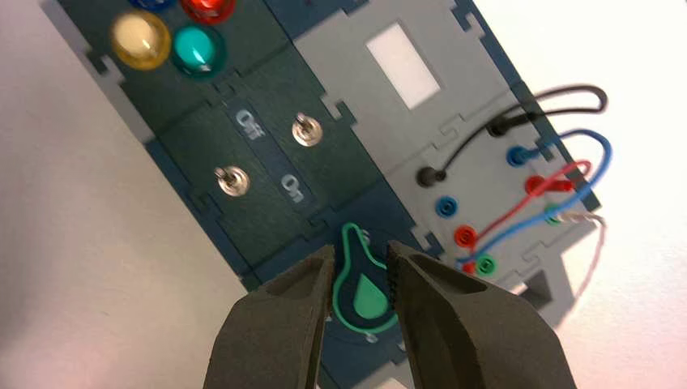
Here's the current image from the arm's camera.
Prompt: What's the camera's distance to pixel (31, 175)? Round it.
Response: Roughly 29 cm

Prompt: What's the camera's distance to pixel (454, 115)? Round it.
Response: Roughly 22 cm

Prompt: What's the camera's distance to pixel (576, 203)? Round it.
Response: Roughly 22 cm

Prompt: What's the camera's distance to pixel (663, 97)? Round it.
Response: Roughly 28 cm

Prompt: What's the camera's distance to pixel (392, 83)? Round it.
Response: Roughly 21 cm

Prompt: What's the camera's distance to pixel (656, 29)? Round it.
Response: Roughly 28 cm

